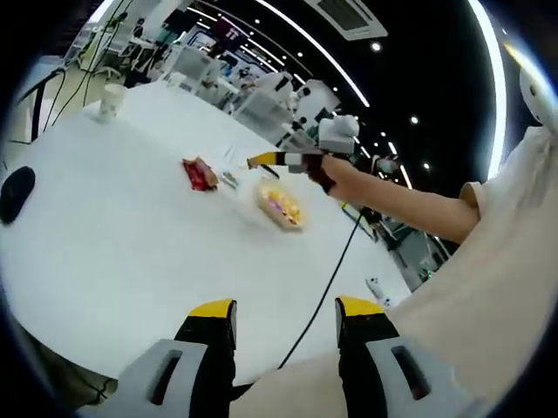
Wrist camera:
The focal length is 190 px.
In the actual world, the spot at (262, 158) is how far from the spot at (244, 268)? Answer in inches. Just the number.
8.3
depth of the spot at (262, 158)
Answer in inches. Just the number.
13.7
How far away from the viewer does the spot at (195, 252) sit? Answer in inches. Just the number.
10.5
How far apart, point to point, are the spot at (157, 147) and the spot at (195, 252)? Answer in inches. Just the number.
11.1
For the spot at (275, 252) and the spot at (244, 268), whose distance to the camera is larger?
spot at (275, 252)
Depth to the spot at (299, 203), please. Answer in inches. Just the number.
26.6
What's the z-distance of the spot at (157, 147) from the camera? Answer in inches. Just the number.
13.7
